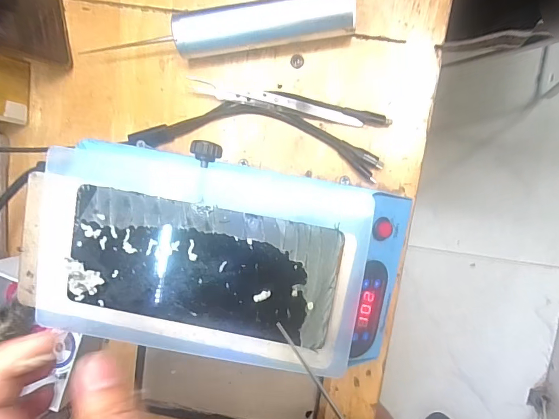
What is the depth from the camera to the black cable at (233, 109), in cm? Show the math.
Edge pixels: (141, 130), (381, 169)
True span across the view ≈ 20.7 cm
Apparent span = √((381 − 141)² + (169 − 130)²) = 243 px
Focal length ≈ 390 px
Distance = focal length × true span / apparent span = 390 × 20.7 / 243 = 33.2 cm
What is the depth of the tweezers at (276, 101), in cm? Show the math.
Edge pixels: (190, 86), (361, 121)
True span across the view ≈ 14.8 cm
Apparent span = √((361 − 190)² + (121 − 86)²) = 175 px
Distance = focal length × true span / apparent span = 390 × 14.8 / 175 = 33.0 cm
